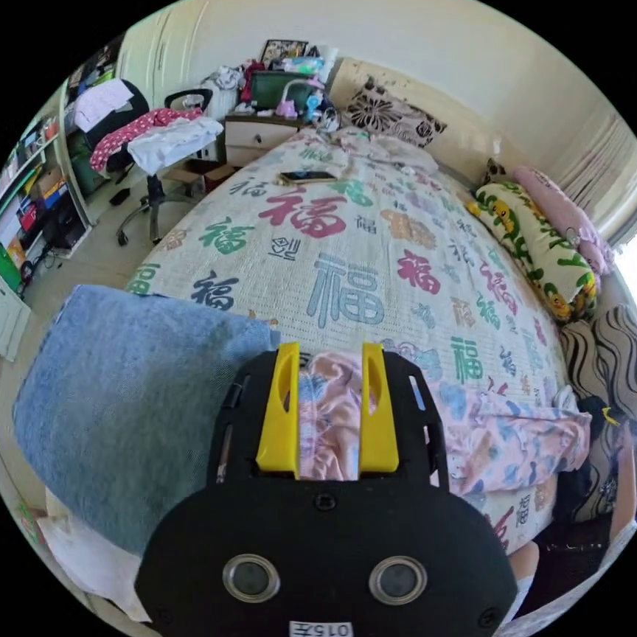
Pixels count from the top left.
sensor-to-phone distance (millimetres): 469
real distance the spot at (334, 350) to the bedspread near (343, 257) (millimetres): 170
